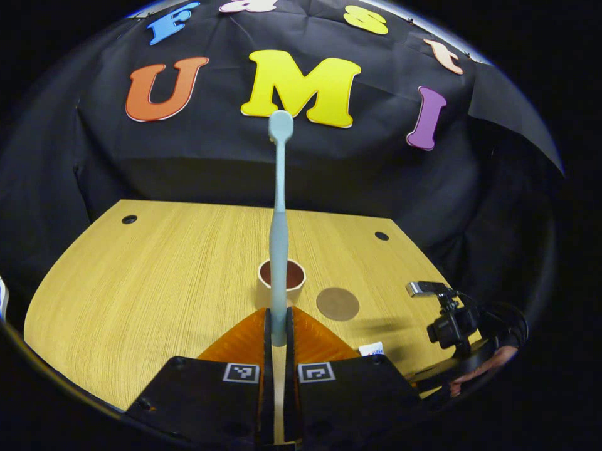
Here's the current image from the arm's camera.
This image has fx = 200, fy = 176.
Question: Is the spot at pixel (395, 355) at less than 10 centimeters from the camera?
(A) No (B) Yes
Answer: A

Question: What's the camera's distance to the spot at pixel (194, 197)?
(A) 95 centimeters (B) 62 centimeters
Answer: B

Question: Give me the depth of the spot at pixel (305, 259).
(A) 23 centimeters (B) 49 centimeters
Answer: B

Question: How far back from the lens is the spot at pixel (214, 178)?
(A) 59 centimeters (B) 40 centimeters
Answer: A

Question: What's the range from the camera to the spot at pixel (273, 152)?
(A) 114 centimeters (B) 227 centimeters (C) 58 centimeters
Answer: C

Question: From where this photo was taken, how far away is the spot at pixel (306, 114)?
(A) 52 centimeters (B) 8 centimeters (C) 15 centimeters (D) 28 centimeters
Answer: A

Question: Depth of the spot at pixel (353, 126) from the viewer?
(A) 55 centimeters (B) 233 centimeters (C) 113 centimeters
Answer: A

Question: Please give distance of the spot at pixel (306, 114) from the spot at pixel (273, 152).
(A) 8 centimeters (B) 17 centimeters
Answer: B

